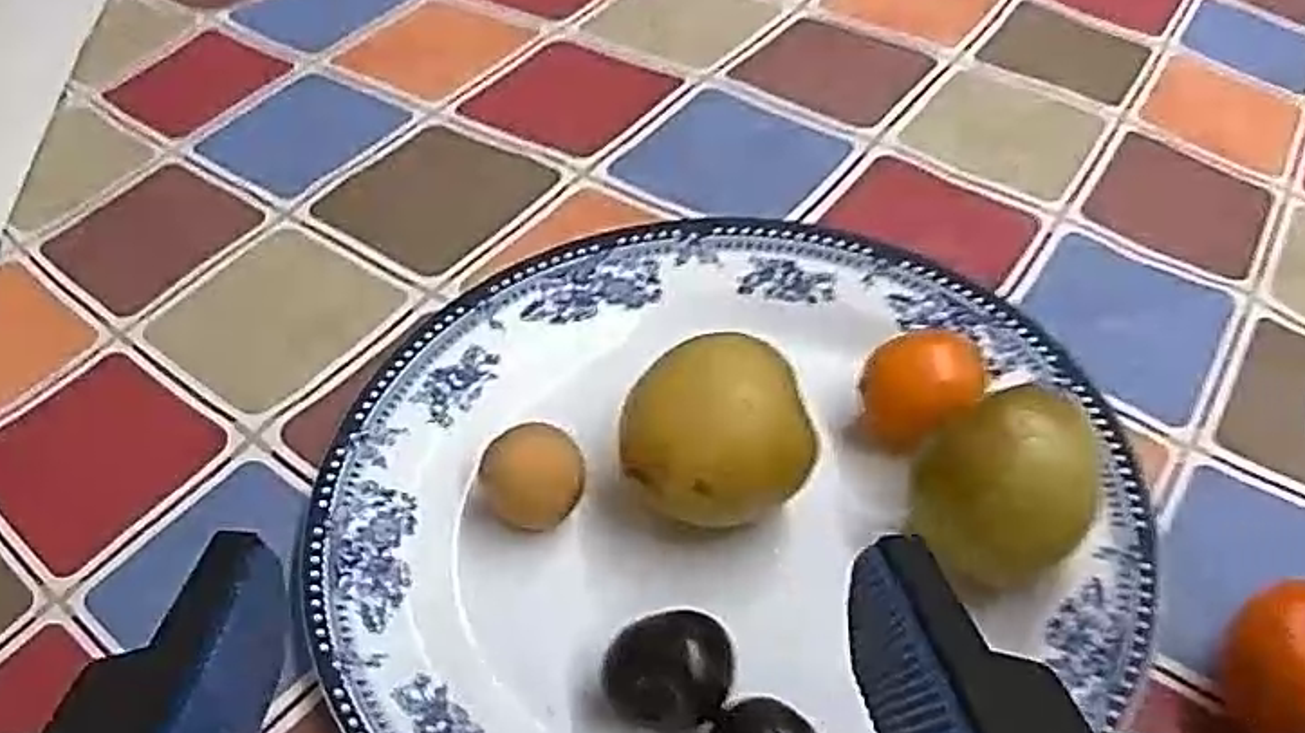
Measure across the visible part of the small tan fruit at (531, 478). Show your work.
True size ≈ 2.8 cm
Endpoints: (531, 423), (531, 533)
Size in the image = 533 - 423 = 110 px
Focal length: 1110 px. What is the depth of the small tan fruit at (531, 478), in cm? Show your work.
Depth = focal length · true size / size in the image = 1110 · 2.8 / 110 = 28.3 cm
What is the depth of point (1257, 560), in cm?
25.8
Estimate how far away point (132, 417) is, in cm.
32.9
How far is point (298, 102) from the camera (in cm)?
45.5
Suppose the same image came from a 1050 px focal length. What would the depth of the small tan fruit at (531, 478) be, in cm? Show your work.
Depth = focal length · true size / size in the image = 1050 · 2.8 / 110 = 26.7 cm
